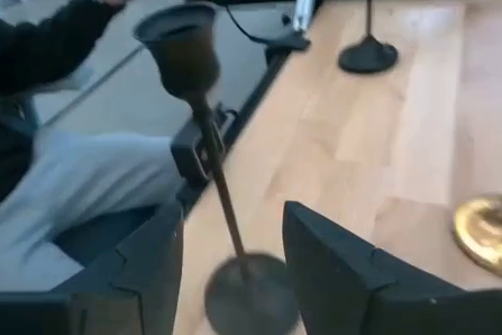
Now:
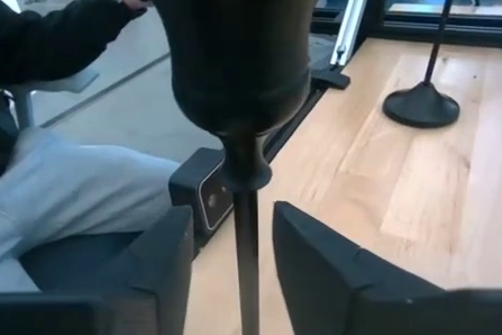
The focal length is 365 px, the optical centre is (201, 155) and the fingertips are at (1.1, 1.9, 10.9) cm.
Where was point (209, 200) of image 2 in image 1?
[202, 155]
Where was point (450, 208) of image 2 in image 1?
[387, 134]
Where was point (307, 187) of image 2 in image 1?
[278, 135]
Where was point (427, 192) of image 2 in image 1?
[369, 125]
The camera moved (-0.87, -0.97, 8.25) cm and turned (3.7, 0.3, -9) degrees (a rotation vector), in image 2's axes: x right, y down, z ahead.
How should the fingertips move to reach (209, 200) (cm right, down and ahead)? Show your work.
In image 1: (202, 155)
Lens distortion: small
With the camera's turn undone = (202, 155) rotated by (-3.7, -0.3, 9) degrees = (198, 179)
Shift in y = 179 − 200 = -21 px
Pixels from centre = 179 − 155 = 24 px
Depth = (focal length × move down − pixels from centre × move ahead) / shift = (365 × (-0.97) − 24 × 8.25) / (-21) = (-354.05 − 198) / (-21) = -552.05 / (-21) = 26.3 cm
Right of the camera = (x − centre x) × depth / focal length = (209 − 201) × 26.3 / 365 = 0.6 cm
Down from the camera = (y − centre y) × depth / focal length = (200 − 155) × 26.3 / 365 = 3.2 cm
From the fingertips = (right, down, depth) − fingertips = (0.6, 3.2, 26.3) − (1.1, 1.9, 10.9) = (-0.5, 1.3, 15.4) cm
Would closing now pinch that exact spot? no
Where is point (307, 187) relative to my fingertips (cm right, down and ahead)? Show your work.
In image 1: (278, 135)
Lens distortion: small
With the camera's turn undone = (278, 135) rotated by (-3.7, -0.3, 9) degrees = (276, 171)
Shift in x = 276 − 307 = -31 px
Pixels from centre = 276 − 201 = 75 px
Depth = (focal length × move right − pixels from centre × move ahead) / shift = (365 × (-0.87) − 75 × 8.25) / (-31) = (-317.55 − 618.75) / (-31) = -936.3 / (-31) = 30.2 cm
Right of the camera = (x − centre x) × depth / focal length = (307 − 201) × 30.2 / 365 = 8.8 cm
Down from the camera = (y − centre y) × depth / focal length = (187 − 155) × 30.2 / 365 = 2.6 cm
From the fingertips = (right, down, depth) − fingertips = (8.8, 2.6, 30.2) − (1.1, 1.9, 10.9) = (7.7, 0.7, 19.3) cm
Would closing now pinch that exact spot? no
